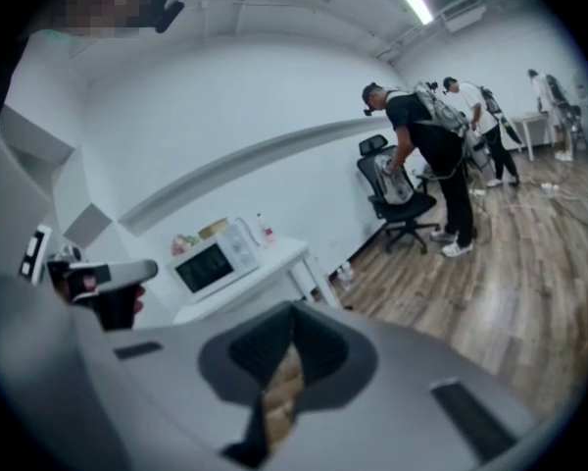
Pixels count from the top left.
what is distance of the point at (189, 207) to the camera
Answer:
95.9 cm
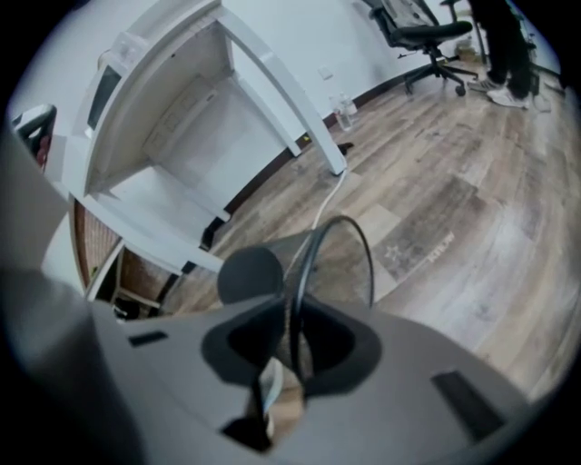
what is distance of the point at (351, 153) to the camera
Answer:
54.6 cm
